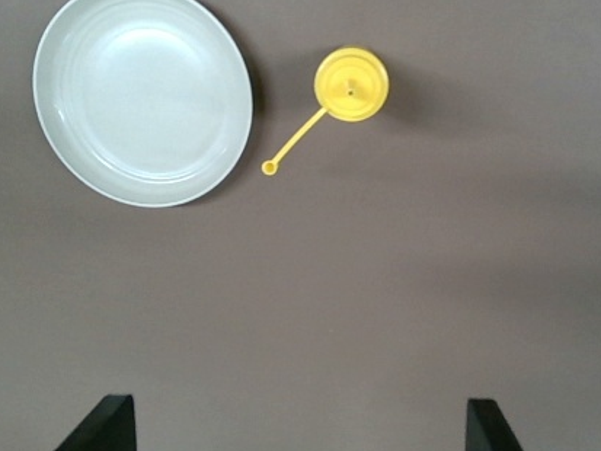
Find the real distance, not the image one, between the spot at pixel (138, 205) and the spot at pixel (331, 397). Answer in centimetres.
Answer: 28.3
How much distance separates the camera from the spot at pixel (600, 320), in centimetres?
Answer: 53.6
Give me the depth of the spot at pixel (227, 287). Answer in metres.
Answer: 0.584
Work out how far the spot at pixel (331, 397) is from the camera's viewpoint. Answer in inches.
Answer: 24.0
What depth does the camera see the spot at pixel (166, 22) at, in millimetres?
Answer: 496
